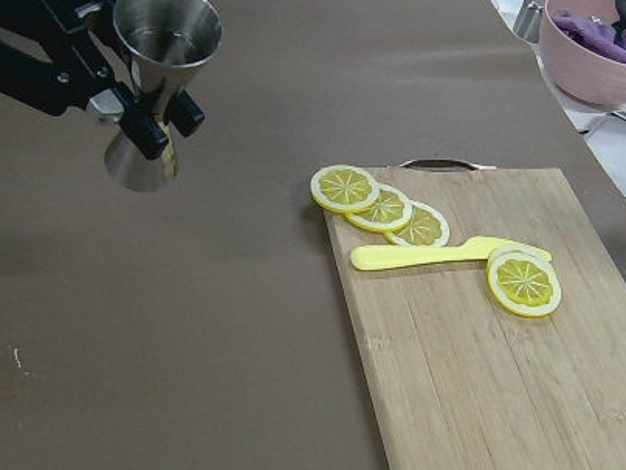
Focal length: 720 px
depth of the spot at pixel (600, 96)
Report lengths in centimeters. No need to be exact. 95
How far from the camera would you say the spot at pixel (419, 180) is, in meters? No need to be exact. 0.63
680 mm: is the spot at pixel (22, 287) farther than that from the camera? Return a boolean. false
